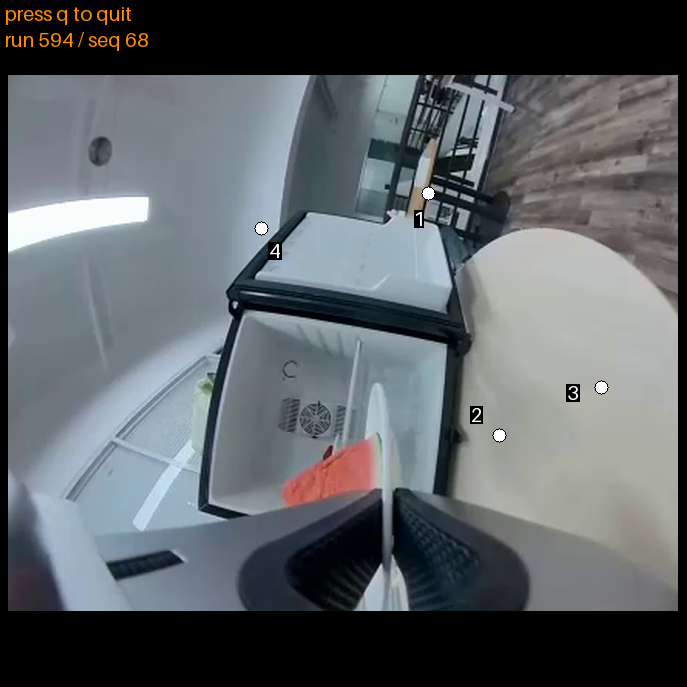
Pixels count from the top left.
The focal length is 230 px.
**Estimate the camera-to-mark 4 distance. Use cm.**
262.6 centimeters

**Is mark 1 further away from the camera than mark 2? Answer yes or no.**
yes

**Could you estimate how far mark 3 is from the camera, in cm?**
12.8 centimeters

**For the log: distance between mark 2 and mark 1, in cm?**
194.0 centimeters

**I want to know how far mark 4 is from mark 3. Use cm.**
307.2 centimeters

